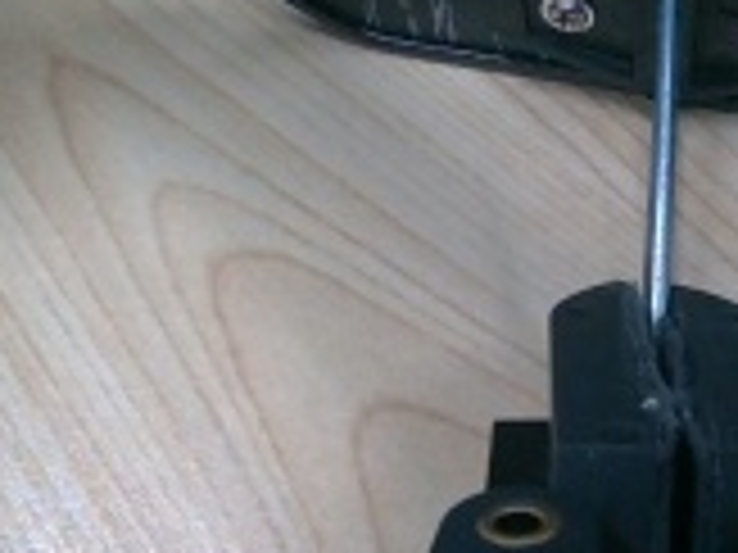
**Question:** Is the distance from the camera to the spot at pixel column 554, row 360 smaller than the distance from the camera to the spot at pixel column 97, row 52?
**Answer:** Yes

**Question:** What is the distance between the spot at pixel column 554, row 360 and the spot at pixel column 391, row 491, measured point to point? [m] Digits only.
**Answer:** 0.04

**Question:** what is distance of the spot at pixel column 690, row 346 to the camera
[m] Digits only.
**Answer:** 0.08

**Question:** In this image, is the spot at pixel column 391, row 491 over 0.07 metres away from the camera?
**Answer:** Yes

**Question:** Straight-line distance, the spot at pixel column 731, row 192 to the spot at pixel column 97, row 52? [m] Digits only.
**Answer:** 0.09

